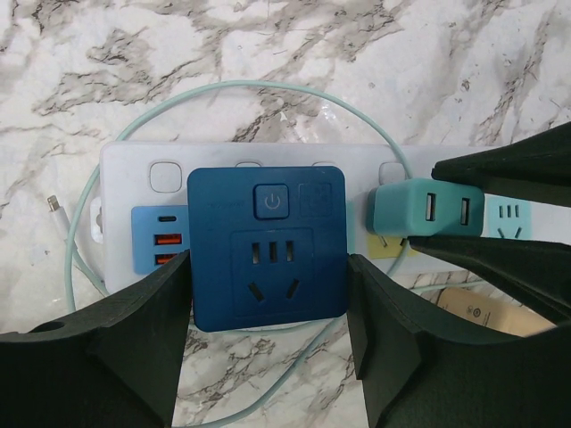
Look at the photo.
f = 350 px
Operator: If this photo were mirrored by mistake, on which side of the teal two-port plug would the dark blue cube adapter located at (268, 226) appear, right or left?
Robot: right
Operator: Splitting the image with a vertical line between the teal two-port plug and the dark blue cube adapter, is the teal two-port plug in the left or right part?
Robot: right
